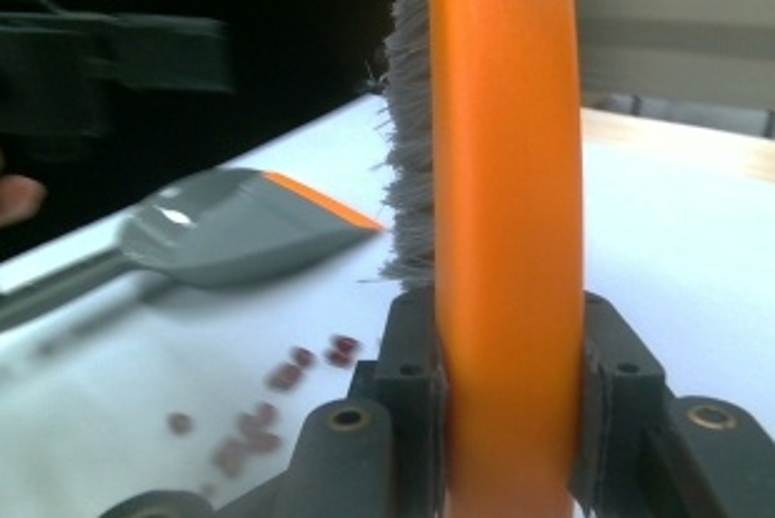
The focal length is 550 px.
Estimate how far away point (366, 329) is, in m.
0.305
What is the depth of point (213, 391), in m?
0.288
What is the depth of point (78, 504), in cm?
24.6
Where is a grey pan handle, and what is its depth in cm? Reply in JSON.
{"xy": [71, 281], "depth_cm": 33.8}
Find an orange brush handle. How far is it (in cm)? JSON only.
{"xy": [503, 38], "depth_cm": 7.5}
